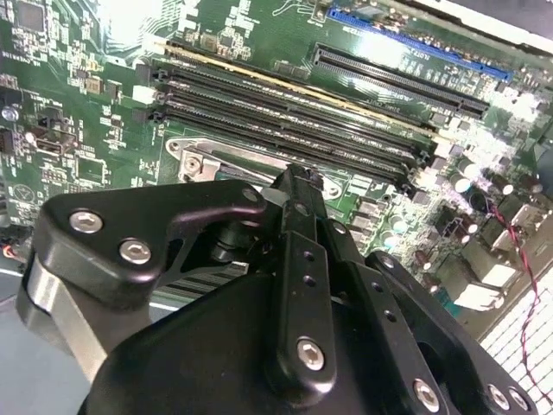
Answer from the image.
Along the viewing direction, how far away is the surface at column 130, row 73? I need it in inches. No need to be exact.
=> 7in, roughly.
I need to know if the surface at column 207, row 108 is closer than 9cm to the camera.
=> no
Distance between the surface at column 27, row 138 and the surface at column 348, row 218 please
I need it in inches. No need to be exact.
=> My estimate is 7in.
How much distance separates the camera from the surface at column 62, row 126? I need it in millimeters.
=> Close to 185mm.
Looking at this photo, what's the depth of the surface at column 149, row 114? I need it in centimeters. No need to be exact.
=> Looks like 16cm.
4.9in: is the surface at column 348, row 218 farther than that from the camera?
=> yes
